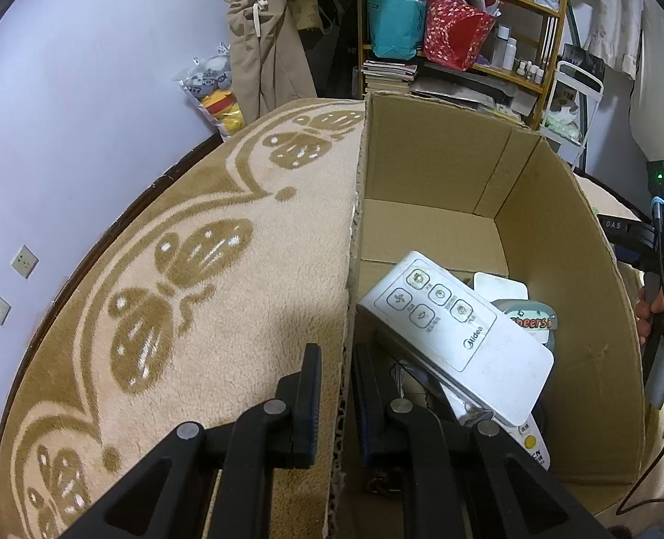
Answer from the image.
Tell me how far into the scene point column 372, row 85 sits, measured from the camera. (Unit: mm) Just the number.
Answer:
879
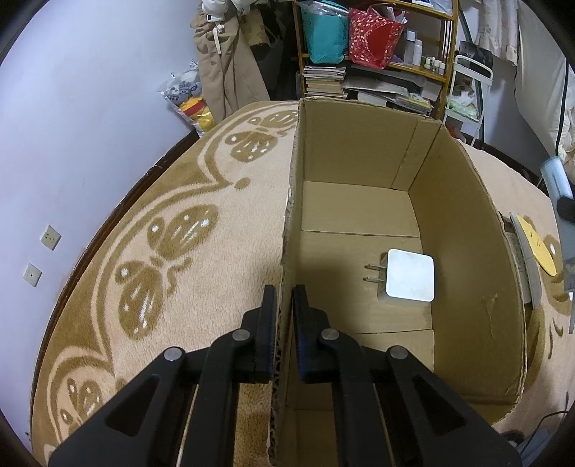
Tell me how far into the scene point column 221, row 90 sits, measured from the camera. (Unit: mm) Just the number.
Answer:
835
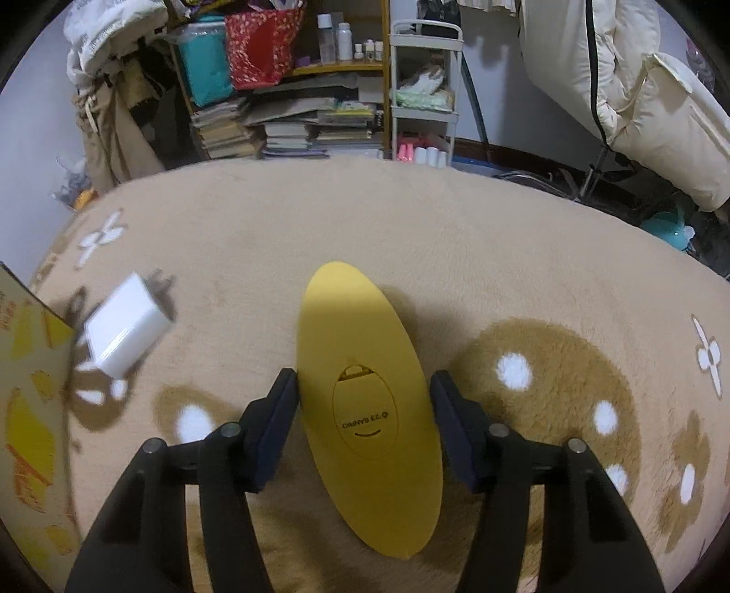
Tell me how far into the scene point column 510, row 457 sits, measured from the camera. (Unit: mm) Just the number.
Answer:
61
